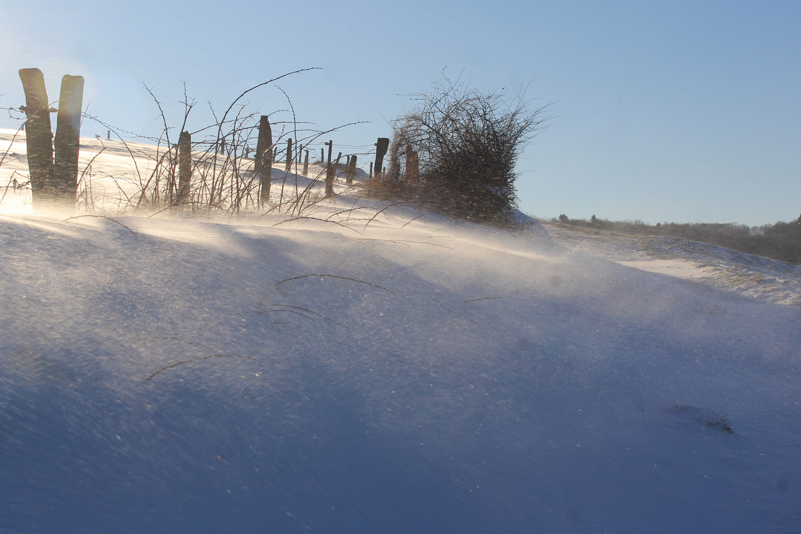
Depth order question: does the small dark plant sprig seen at (707,415) come after point (34,357) going away from the camera? (yes/no)
Yes.
What's the distance between the curved twig seen at (205,358) and the weathered fence post seen at (38,135) (meters)? Use a full sentence.
The distance of the curved twig seen at (205,358) from the weathered fence post seen at (38,135) is about 3.62 metres.
How much distance separates the camera from the weathered fence post seen at (38,135) (meters)? Use a full sentence.
Along the camera's viewing axis, the weathered fence post seen at (38,135) is 4.38 metres out.
How much further from the lens than point (59,422) is the curved twig seen at (205,358) (meters)? Use a full sentence.
How much farther the curved twig seen at (205,358) is than point (59,422) from the camera: 0.30 metres.
What's the camera depth reading for point (218,376) (meters)? Use a full sentence.
The distance from the camera to point (218,376) is 1.71 metres.
Check whether the distance from the camera to point (30,366) exceeds 0.7 metres. (yes/no)
Yes.
